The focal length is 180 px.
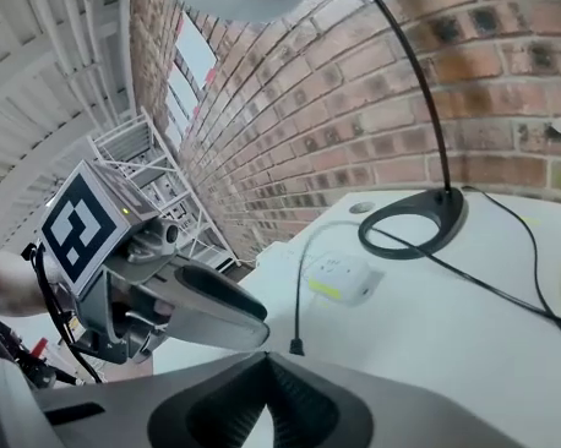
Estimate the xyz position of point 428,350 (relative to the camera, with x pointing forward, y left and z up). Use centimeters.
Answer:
(11.1, -12.9, -10.0)

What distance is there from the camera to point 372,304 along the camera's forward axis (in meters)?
0.180

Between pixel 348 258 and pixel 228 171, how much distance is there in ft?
3.010

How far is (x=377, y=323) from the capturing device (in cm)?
15.7

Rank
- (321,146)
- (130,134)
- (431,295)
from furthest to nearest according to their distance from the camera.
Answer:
(130,134)
(321,146)
(431,295)

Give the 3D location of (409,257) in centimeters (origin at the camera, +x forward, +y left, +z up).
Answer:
(21.0, -16.6, -3.8)

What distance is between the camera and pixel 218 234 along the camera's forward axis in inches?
73.52

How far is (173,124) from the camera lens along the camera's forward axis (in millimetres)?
1192

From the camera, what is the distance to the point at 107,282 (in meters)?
0.078

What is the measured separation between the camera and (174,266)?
0.456 ft

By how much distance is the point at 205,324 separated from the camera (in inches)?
4.21

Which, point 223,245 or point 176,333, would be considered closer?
point 176,333

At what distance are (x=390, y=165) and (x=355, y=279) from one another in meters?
0.319

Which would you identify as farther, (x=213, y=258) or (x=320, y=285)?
(x=213, y=258)

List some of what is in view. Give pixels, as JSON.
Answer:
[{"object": "plug", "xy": [297, 347]}]

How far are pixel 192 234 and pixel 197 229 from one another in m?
0.072

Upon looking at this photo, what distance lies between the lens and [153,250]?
0.119m

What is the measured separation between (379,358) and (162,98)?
5.431 ft
